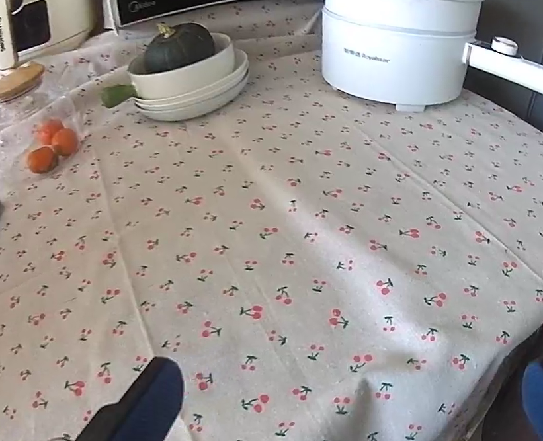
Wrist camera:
Prompt: Measured from the camera, is the squash located at (x=180, y=49) farther than the cherry-print cloth located at (x=303, y=242)? Yes or no?
Response: Yes

Prompt: Find the distance between the surface at (x=188, y=94) and the camera.
Response: 0.490 m

Prompt: Nearer to camera: the surface at (x=239, y=248), or the white electric pot located at (x=396, y=37)?
Response: The surface at (x=239, y=248)

Prompt: Tell me the distance between the cherry-print cloth located at (x=303, y=242) and the squash located at (x=180, y=49).
Response: 0.320 m

Prompt: Tell me how much more distant the surface at (x=351, y=93) is than the surface at (x=418, y=370).
Response: 0.293 m

Prompt: What's the range from the camera to the surface at (x=225, y=276)?
Response: 0.336 m

Prompt: please estimate depth for the surface at (x=347, y=112)
Response: 0.521 m

